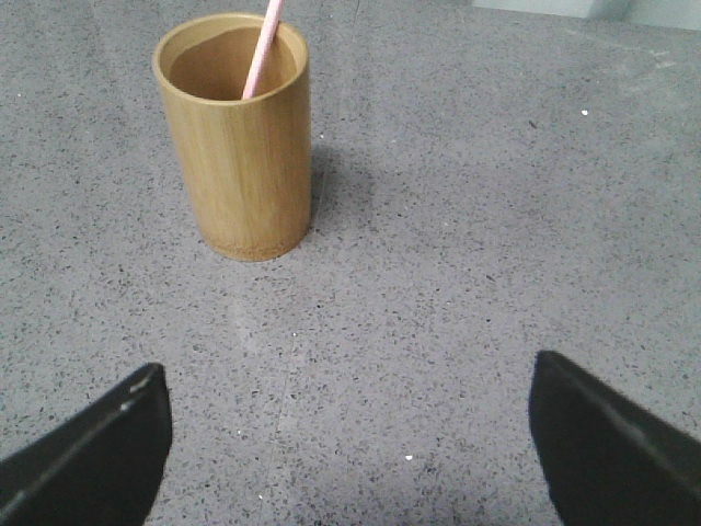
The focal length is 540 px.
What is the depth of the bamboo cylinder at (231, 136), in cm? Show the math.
Real size ~ 7.3 cm
Endpoints: (173, 138), (309, 135)
Size in the image = sqrt((309 - 173)**2 + (138 - 135)**2) = 136 px
Distance = focal length * real size / size in the image = 540 * 7.3 / 136 = 29.0 cm
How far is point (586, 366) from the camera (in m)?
0.326
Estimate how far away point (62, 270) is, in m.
0.348
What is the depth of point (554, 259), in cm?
37.5
